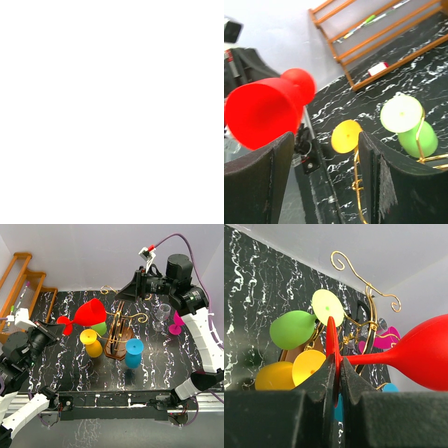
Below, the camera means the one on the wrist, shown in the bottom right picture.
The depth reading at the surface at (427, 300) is 34.5 in.
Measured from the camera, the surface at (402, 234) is 28.8 in away.
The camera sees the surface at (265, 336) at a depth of 20.8 in.
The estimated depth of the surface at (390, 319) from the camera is 39.6 in.
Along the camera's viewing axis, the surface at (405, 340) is 6.4 in out.
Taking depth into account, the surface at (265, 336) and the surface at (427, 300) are 29.8 in apart.
